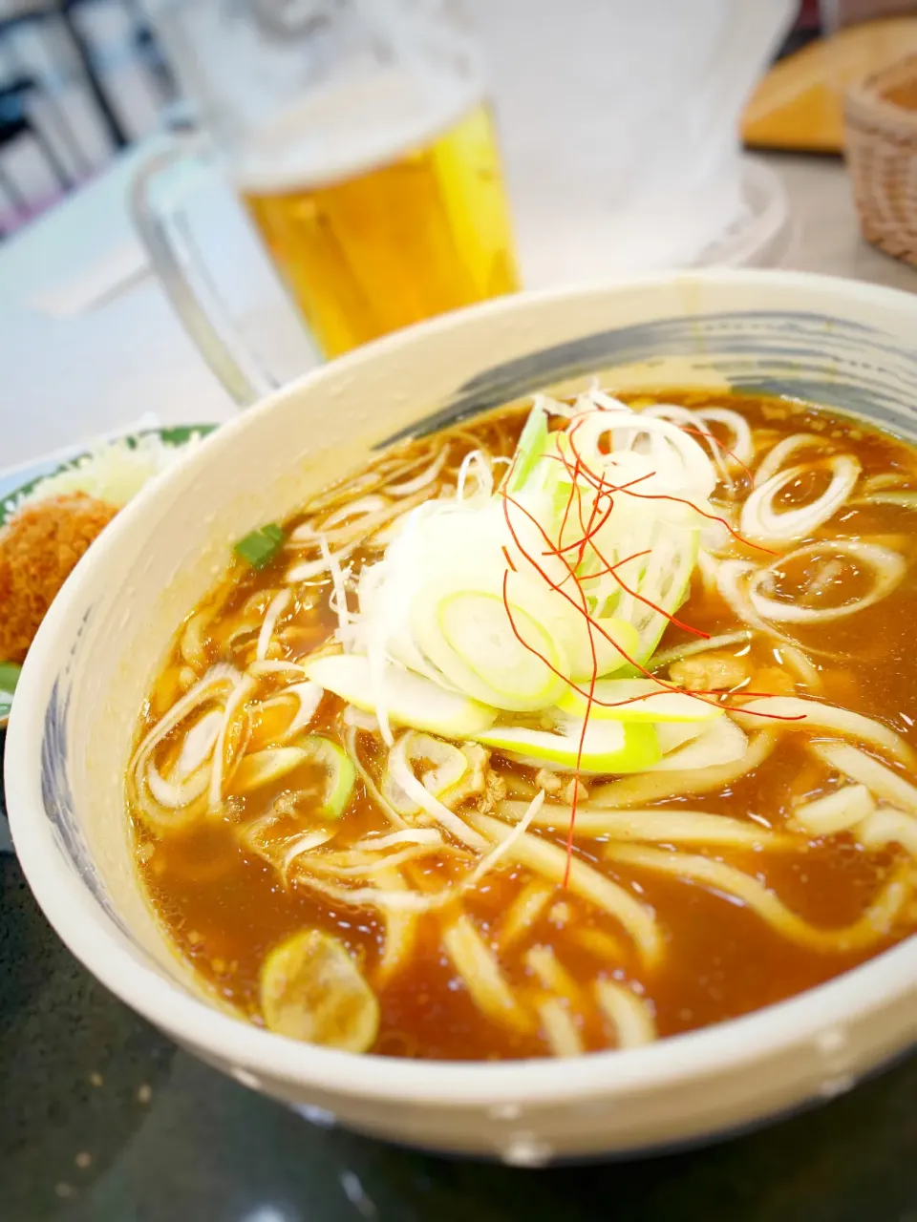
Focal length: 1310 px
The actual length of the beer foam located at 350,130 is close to 3.0 inches.
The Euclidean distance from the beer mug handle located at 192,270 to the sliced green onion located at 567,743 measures 7.9 inches.
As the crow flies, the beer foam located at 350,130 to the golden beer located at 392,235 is 1.4 inches.
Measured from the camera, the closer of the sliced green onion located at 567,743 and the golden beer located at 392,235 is the sliced green onion.
